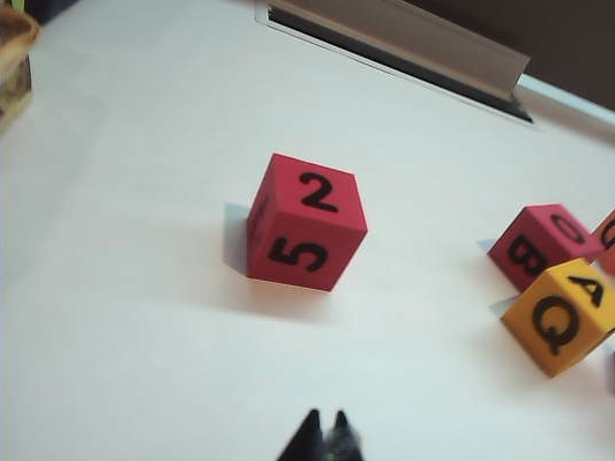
Q: Would rotating the camera to the left push the yellow cube at (570, 309) further from the centre of view?
A: yes
Q: In a mirror-image copy of the picture, is the pinkish-red block at (306, 225) farther left than the red cube at (545, 237)?
A: no
Q: Would the NumPy slice img[:, img.shape[1] // 2:] include the yellow cube at (570, 309)?
A: yes
Q: Counting items across the picture from one side, which side, left or right, should you count from for the red cube at (545, 237) to be counted before the pinkish-red block at (306, 225)?
A: right
